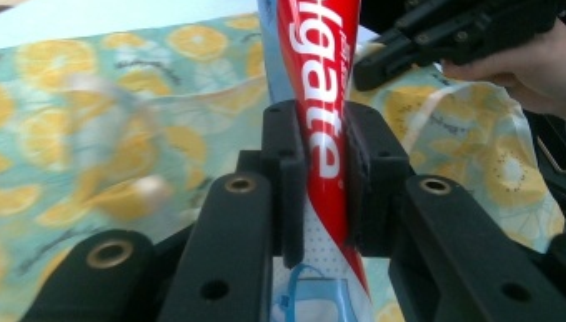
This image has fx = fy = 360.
From where this photo was taken, how far away is the bag seen at <47, 134>?
Roughly 9.7 inches
From where this photo was taken, how far away is the toothpaste box seen at <318, 92>?
Roughly 3.9 inches
From where this photo was taken, how far away is the spot at pixel <95, 140>?
Roughly 10.0 inches
From where this photo was taken, how far away is the spot at pixel <385, 39>?
Roughly 9.9 inches
